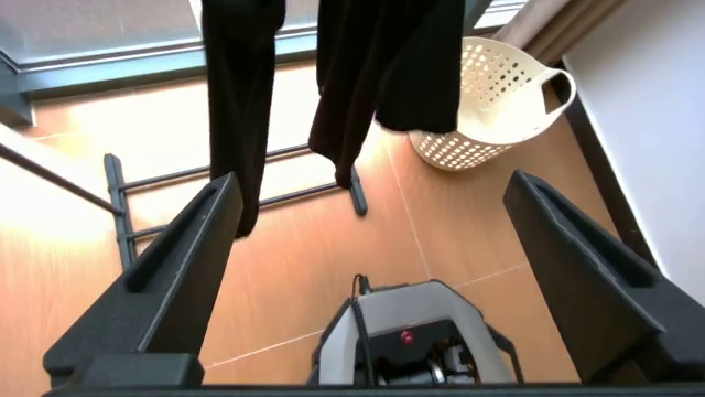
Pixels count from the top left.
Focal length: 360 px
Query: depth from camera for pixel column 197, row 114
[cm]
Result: 131.2 cm.
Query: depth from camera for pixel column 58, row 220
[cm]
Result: 111.8 cm.
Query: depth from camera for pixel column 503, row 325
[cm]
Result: 122.2 cm.
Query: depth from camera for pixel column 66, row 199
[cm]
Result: 114.0 cm.
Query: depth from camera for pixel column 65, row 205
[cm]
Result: 113.4 cm.
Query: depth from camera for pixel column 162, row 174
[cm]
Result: 122.2 cm.
